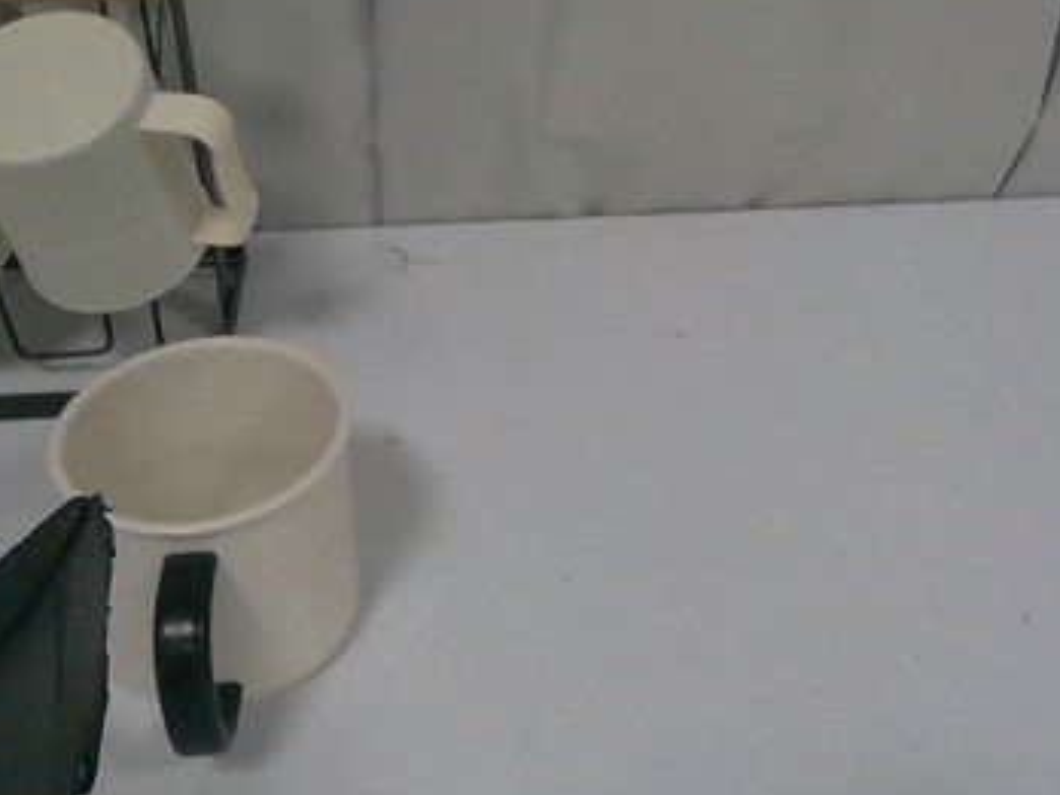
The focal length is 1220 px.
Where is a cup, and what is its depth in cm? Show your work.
Position in the image: (208, 443)
Opposite edges: (172, 345), (272, 690)
Span in pixels = √((272 − 172)² + (690 − 345)²) = 359 px
Real span ≈ 11.8 cm
Depth = focal length × real span / span in pixels = 1220 × 11.8 / 359 = 40.1 cm
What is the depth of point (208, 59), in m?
0.578
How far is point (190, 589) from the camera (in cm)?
32.9
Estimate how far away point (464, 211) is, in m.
0.648
